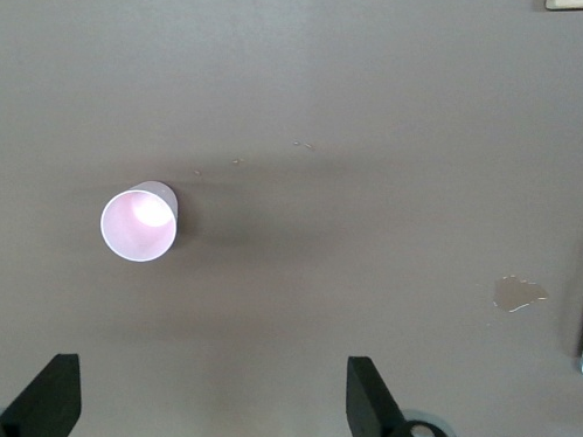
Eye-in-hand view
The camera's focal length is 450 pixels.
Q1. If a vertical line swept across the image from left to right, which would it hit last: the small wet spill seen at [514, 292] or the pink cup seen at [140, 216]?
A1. the small wet spill

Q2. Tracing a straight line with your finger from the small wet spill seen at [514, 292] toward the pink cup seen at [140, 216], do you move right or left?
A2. left

